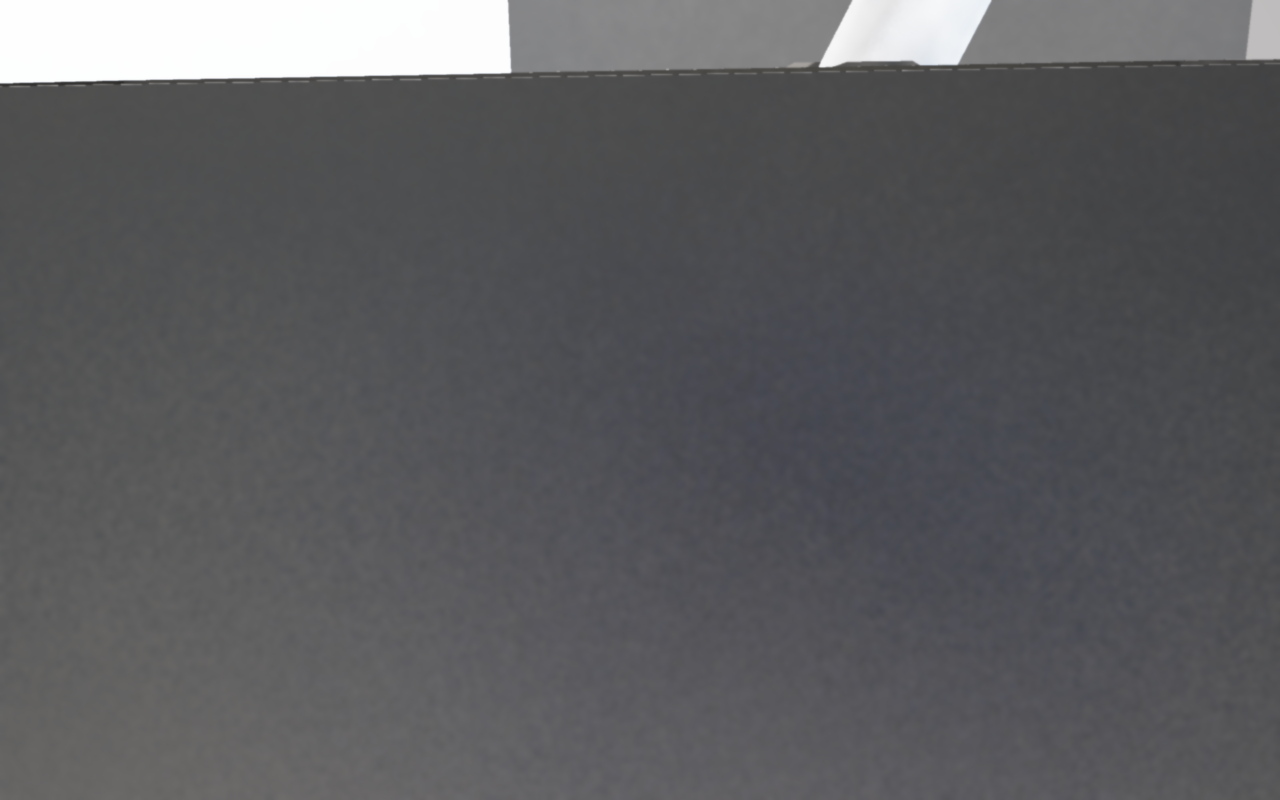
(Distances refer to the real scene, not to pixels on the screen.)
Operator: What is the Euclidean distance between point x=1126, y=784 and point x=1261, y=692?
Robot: 20 millimeters
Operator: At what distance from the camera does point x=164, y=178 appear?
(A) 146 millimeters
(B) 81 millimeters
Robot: A
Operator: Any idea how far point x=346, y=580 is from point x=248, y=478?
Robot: 18 millimeters
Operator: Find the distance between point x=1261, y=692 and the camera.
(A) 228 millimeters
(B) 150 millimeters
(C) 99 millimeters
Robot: B
